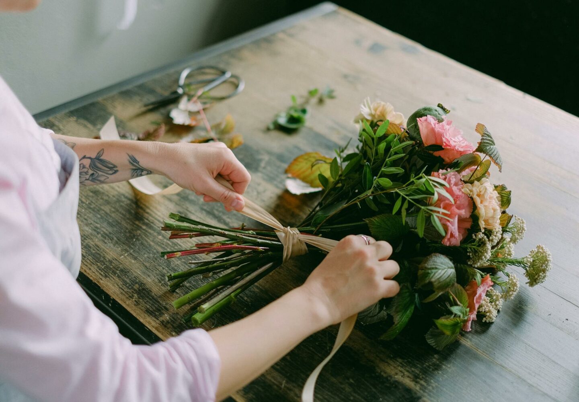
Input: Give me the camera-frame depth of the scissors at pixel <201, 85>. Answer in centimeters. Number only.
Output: 115.2
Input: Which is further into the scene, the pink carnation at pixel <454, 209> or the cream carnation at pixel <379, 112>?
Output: cream carnation
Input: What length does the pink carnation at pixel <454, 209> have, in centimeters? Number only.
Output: 8.0
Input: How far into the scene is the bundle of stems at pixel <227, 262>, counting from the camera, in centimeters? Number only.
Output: 82.6
